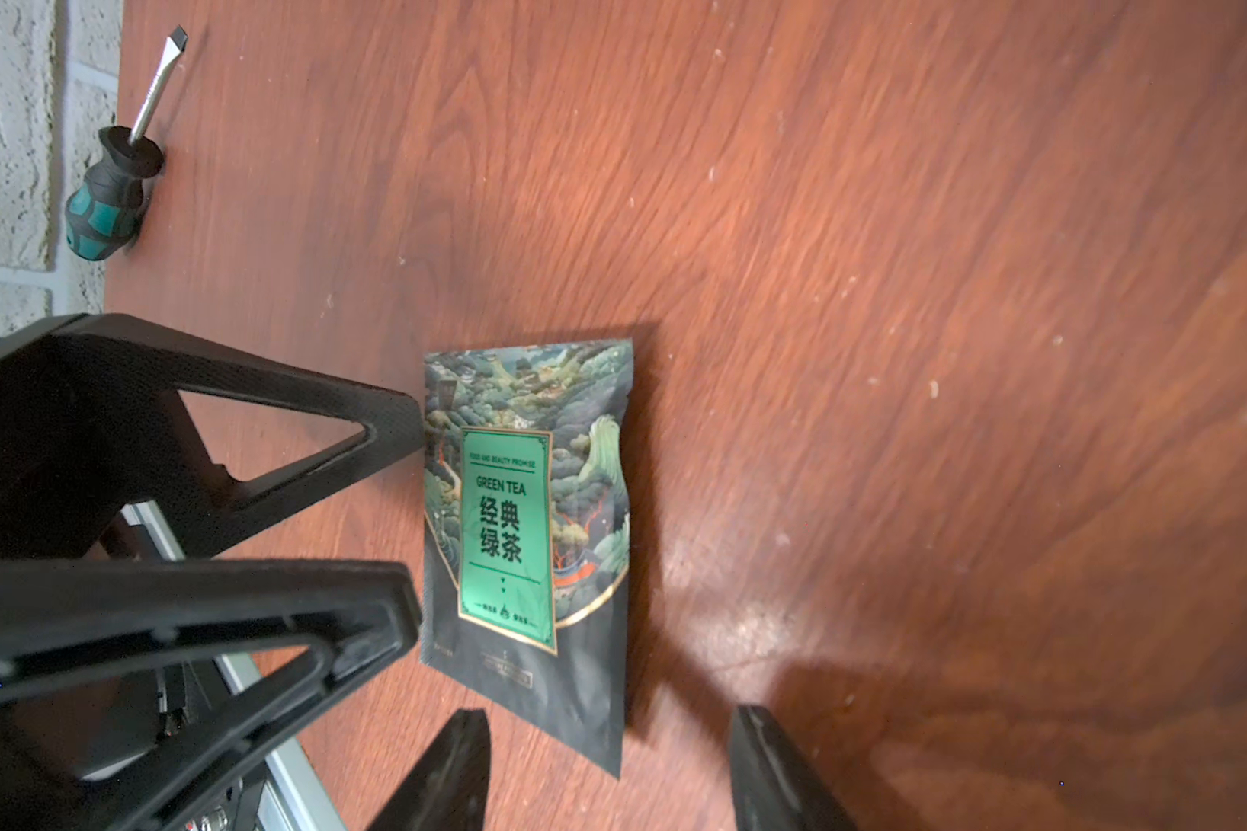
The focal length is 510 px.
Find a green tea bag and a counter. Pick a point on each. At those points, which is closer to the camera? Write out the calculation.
Green tea bag: at (532, 538), depth ~ 12.5 cm
Counter: at (936, 397), depth ~ 8.2 cm
Comparison: 8.2 < 12.5
Answer: counter
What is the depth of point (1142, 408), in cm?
6.9
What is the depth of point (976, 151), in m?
0.078
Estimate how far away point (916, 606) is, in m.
0.085
